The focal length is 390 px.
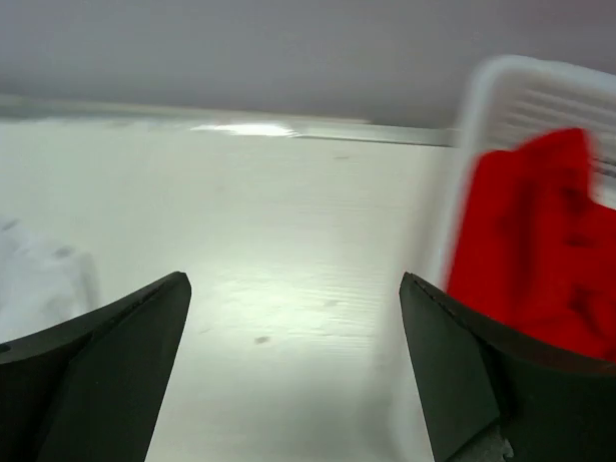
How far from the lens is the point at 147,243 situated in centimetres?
39.8

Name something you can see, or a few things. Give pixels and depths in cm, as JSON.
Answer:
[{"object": "red t-shirt", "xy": [551, 264], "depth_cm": 29.3}, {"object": "lattice basket", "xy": [491, 82], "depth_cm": 32.8}]

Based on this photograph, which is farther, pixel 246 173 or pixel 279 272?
pixel 246 173

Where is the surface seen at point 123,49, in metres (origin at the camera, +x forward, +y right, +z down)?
(0.380, -0.178, -0.175)

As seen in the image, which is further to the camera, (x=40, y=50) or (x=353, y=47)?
(x=40, y=50)

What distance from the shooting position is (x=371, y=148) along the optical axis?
427mm

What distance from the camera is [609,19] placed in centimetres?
30.3

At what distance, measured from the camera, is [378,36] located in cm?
33.9

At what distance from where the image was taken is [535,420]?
60 millimetres

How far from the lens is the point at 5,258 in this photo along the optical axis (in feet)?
1.292

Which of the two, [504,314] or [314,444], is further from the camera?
[314,444]

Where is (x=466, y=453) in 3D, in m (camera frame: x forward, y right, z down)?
(0.087, 0.036, 0.050)

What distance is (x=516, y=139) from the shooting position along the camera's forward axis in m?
0.363

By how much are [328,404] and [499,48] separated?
34.9 cm

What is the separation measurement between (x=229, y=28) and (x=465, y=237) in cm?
26.9

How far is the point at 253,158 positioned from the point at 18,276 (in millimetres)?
264

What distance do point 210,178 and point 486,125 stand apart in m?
0.270

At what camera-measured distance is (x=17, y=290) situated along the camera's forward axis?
1.261ft
